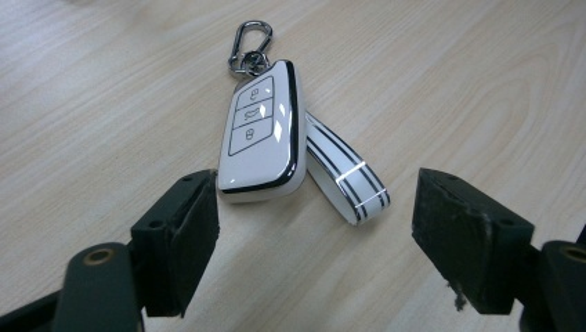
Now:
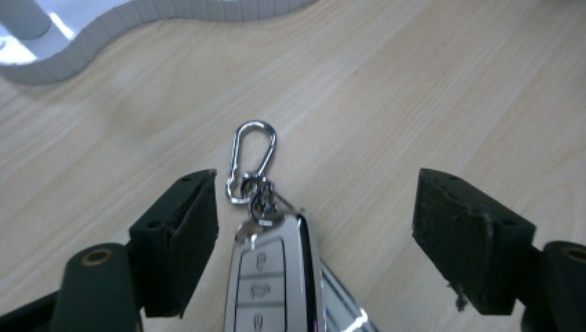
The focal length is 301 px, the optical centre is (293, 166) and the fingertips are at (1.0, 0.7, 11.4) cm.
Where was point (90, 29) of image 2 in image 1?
out of view
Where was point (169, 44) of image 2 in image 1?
out of view
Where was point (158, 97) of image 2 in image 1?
[175, 4]
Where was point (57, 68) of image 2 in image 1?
out of view
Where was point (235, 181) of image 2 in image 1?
[237, 58]
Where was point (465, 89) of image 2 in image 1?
[437, 9]
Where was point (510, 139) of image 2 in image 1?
[475, 45]
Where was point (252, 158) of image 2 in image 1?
[251, 47]
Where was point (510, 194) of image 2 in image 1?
[474, 83]
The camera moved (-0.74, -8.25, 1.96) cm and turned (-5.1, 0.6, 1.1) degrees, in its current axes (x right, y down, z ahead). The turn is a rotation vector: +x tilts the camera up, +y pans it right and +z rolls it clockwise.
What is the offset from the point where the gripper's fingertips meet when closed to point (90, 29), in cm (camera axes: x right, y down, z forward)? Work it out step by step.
In image 1: out of view, so can't triangulate
Depth by eye ≈ 16.2 cm
Right of the camera = (x - centre x) × depth / focal length = (90 - 293) × 16.2 / 301 = -10.9 cm
Down from the camera = (y - centre y) × depth / focal length = (29 - 166) × 16.2 / 301 = -7.4 cm
Offset = (right, down, depth) - fingertips = (-10.9, -7.4, 16.2) - (1.0, 0.7, 11.4) = (-11.9, -8.1, 4.8) cm
If I closed now, would that point be between the fingertips? no
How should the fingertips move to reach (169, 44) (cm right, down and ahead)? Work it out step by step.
In image 1: out of view, so can't triangulate
Depth by eye ≈ 17.5 cm
Right of the camera = (x - centre x) × depth / focal length = (169 - 293) × 17.5 / 301 = -7.2 cm
Down from the camera = (y - centre y) × depth / focal length = (44 - 166) × 17.5 / 301 = -7.1 cm
Offset = (right, down, depth) - fingertips = (-7.2, -7.1, 17.5) - (1.0, 0.7, 11.4) = (-8.2, -7.8, 6.1) cm
If I closed now, would that point be between the fingertips? no
